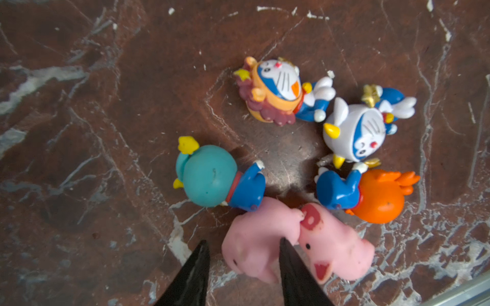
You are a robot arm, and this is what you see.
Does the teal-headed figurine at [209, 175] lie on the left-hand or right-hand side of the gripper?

Left

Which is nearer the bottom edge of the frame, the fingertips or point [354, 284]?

Point [354, 284]

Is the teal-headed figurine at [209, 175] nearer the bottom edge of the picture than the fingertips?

No

